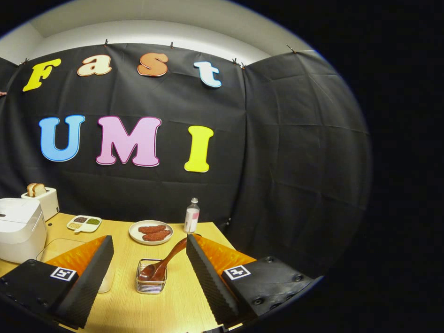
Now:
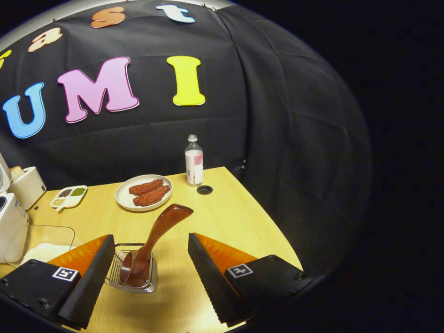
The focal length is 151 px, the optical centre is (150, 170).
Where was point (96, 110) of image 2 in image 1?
[124, 160]
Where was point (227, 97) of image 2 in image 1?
[226, 167]
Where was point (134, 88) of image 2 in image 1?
[158, 149]
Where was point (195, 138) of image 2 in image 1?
[196, 201]
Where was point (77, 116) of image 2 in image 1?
[106, 160]
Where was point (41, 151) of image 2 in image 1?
[64, 178]
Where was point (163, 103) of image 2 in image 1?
[176, 166]
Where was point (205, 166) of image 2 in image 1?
[198, 221]
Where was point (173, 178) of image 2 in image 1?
[173, 225]
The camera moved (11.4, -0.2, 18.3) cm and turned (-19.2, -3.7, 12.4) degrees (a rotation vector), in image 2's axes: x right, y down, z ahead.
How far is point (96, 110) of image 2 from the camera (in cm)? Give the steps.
Same point in image 1: (124, 160)
Lens distortion: too large to triangulate
Depth by eye ≈ 62.2 cm
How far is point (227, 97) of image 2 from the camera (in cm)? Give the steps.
Same point in image 1: (226, 167)
Lens distortion: too large to triangulate
Depth by eye ≈ 63.7 cm
